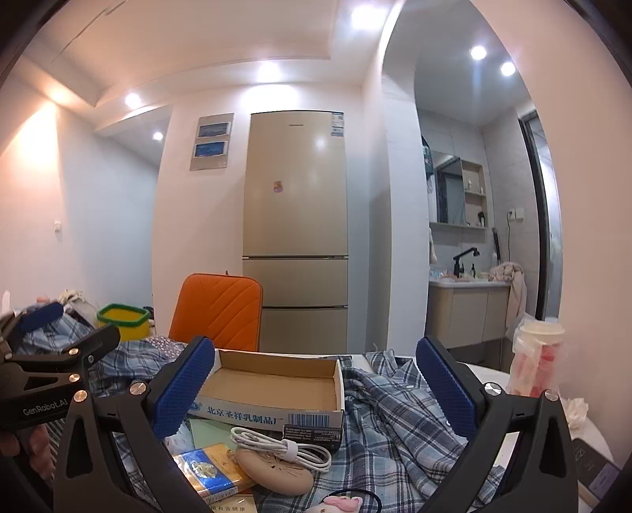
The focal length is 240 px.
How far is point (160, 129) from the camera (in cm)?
201.9
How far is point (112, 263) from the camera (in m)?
2.344
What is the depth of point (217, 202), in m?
1.657
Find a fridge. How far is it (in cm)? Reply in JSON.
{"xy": [295, 198], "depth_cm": 117.5}
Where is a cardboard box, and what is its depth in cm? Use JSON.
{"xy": [257, 390], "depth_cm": 36.6}
